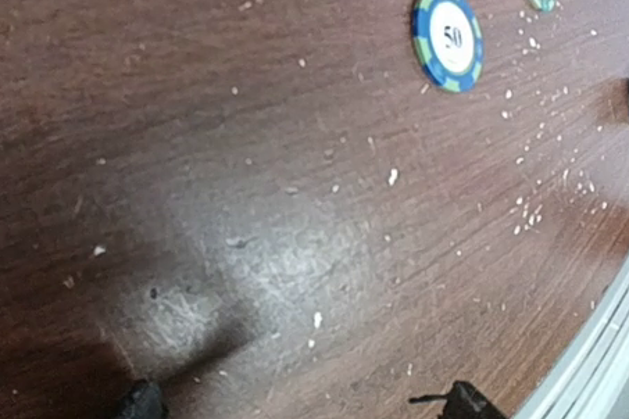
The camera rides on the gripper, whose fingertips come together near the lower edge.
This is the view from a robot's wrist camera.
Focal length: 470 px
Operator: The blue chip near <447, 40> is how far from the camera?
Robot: Around 6.2in
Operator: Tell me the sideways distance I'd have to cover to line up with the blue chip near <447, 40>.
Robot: Right 2.0in
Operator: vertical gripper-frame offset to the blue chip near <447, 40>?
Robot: Up 2.5in
